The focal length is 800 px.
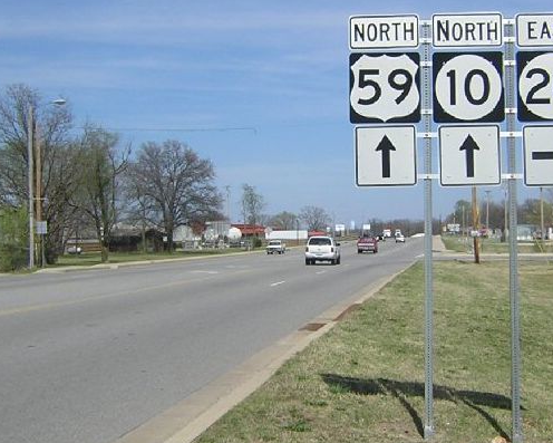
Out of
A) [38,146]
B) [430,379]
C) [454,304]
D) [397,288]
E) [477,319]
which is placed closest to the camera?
[430,379]

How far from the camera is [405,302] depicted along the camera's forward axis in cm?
1869

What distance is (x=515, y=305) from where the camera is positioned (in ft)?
20.5

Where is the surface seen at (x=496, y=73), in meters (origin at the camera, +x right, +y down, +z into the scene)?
(1.78, -1.20, 6.38)

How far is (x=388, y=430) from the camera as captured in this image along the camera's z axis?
6624 millimetres

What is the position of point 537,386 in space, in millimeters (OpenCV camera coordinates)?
(3074, 1939, 9374)

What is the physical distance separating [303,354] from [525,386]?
9.58 ft

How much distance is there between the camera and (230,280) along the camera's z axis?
2942cm

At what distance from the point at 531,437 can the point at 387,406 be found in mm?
1460

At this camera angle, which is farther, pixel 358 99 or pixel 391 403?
pixel 391 403

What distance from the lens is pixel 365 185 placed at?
6376 millimetres

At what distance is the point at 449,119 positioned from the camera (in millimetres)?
6356

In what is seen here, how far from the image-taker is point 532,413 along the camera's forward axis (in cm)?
749

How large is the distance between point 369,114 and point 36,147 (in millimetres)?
46803

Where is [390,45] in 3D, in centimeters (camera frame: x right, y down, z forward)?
(93, -144, 645)

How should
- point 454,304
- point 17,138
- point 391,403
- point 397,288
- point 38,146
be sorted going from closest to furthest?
point 391,403 → point 454,304 → point 397,288 → point 38,146 → point 17,138

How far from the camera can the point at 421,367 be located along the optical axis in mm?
10029

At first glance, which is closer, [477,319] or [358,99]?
[358,99]

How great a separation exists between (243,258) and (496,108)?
58.4 m

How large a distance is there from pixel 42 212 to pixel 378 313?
45285mm

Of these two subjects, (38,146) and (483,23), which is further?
(38,146)

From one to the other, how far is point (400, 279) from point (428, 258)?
857 inches

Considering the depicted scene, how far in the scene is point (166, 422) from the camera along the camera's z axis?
7.19m
